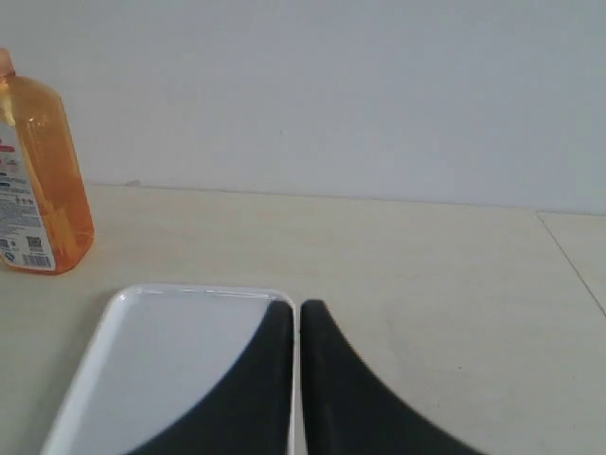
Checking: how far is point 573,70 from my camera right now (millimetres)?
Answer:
566
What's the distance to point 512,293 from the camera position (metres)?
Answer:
0.547
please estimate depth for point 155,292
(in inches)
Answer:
20.1
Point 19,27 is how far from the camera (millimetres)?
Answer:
557
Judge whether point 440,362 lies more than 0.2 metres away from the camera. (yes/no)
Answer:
yes
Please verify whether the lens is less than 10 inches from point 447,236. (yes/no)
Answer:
no
